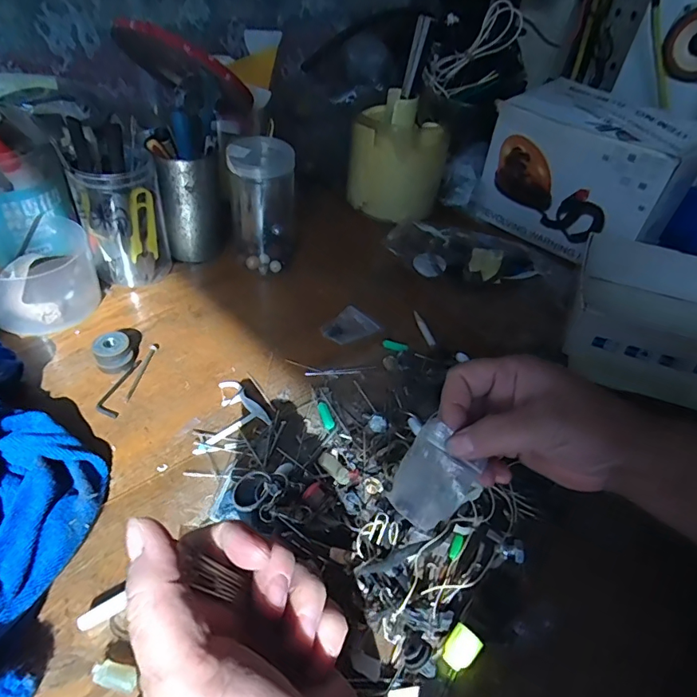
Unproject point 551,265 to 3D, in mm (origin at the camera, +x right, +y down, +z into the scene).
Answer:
(233, -95, 543)

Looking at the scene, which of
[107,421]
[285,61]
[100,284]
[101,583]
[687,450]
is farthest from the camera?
[285,61]

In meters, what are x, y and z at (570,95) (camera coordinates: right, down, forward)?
(0.266, -0.303, 0.566)

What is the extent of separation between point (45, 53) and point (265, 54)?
215mm

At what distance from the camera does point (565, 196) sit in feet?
1.779

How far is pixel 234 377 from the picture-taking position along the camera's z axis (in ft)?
1.330

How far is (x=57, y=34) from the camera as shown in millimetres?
467

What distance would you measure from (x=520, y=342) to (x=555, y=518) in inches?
7.61

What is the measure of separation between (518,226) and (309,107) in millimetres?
333

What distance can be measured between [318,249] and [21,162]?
296mm

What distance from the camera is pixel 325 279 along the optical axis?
52.4cm

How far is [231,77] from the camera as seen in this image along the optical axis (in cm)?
44.8

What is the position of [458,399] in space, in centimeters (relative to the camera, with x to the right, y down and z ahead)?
(6.3, 2.9, 27.1)

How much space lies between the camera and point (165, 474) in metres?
0.334

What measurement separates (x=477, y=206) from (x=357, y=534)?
476mm

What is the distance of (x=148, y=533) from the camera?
6.34 inches

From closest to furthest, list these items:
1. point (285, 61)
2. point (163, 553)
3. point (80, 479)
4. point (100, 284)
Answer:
point (163, 553), point (80, 479), point (100, 284), point (285, 61)

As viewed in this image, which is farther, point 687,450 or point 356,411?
point 356,411

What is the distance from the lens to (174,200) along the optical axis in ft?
1.523

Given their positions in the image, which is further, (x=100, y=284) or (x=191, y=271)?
(x=191, y=271)

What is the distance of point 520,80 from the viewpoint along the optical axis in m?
0.599

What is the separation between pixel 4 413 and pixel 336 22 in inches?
26.01

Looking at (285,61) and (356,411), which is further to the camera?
(285,61)
